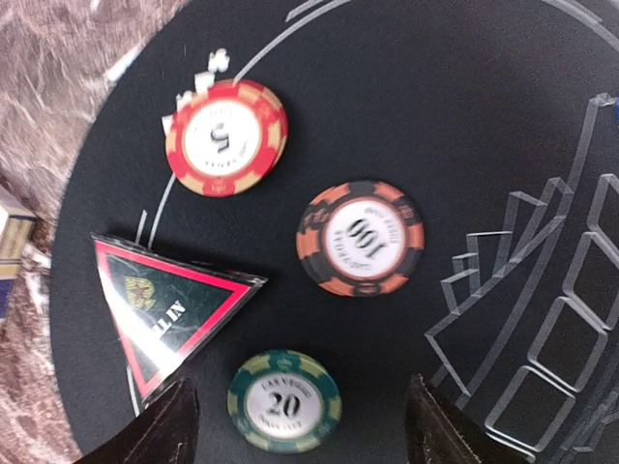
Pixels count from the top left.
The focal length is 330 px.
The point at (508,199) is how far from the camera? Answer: About 4.6 inches.
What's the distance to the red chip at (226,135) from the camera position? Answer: About 4.2 inches.
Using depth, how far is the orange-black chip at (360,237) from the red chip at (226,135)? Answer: About 2.2 inches.
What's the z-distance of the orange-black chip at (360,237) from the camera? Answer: About 4.4 inches.
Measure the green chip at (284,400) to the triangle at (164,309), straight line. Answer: About 2.0 inches.
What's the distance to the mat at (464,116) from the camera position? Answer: About 4.7 inches.
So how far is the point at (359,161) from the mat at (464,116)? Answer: About 2.0 inches.
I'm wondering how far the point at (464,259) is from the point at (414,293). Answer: About 1.0 inches.
